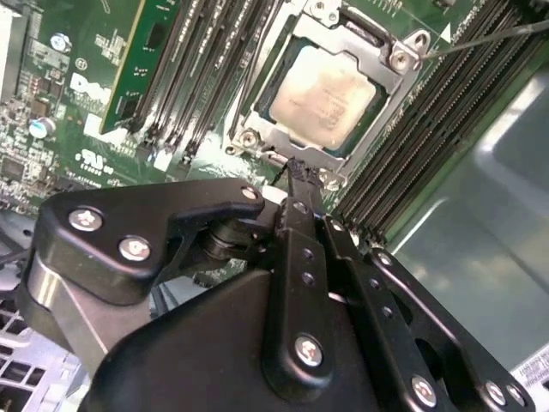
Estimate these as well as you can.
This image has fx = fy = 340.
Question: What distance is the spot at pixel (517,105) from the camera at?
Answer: 0.178 meters

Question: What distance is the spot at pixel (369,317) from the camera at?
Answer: 0.080 meters

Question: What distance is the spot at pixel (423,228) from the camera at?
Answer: 0.203 meters

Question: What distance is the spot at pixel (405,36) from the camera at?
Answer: 0.161 meters

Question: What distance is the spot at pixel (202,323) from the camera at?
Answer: 0.065 meters

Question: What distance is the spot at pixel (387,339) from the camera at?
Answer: 0.074 meters

